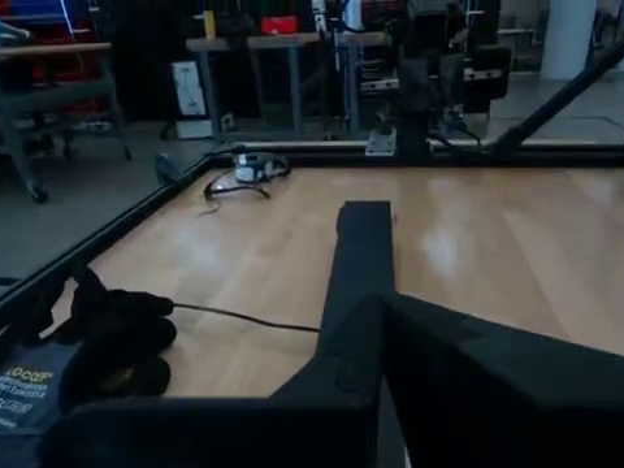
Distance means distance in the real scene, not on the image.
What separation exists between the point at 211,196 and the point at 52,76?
12.938 ft

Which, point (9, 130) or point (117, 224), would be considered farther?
point (9, 130)

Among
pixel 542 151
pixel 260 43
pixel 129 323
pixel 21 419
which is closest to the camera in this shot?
pixel 21 419

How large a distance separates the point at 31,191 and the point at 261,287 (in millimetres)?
3387

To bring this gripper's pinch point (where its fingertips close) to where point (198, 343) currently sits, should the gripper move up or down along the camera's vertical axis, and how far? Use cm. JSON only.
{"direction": "down", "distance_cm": 6.8}

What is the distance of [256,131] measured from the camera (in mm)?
3654

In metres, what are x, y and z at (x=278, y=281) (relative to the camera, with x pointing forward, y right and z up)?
(0.420, -0.032, -0.047)

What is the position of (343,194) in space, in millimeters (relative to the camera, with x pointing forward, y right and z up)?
(621, 48, 58)

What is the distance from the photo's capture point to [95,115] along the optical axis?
4.013m

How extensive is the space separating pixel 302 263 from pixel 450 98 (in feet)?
0.881

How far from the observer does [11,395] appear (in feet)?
0.900

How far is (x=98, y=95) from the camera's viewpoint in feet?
12.603

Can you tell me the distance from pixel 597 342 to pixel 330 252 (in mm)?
263

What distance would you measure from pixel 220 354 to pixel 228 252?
6.73 inches

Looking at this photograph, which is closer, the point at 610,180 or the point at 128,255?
the point at 128,255

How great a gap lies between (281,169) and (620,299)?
0.519 metres

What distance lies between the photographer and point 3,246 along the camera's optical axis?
97.68 inches

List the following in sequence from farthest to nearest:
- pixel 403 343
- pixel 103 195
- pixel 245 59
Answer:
pixel 245 59, pixel 103 195, pixel 403 343

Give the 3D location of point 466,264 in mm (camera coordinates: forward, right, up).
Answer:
(419, 158, -31)

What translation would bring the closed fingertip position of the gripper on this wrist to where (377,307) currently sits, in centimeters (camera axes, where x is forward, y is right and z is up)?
(-1.5, -0.5, 0.4)

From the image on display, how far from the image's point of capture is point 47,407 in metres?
0.266

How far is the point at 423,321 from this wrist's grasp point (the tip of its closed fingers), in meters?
0.027

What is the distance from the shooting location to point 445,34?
0.501 metres

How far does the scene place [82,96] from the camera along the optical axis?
12.124ft

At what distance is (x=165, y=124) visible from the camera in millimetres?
4629

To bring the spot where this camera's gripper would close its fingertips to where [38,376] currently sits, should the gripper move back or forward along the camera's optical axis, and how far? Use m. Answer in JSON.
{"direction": "forward", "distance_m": 0.175}
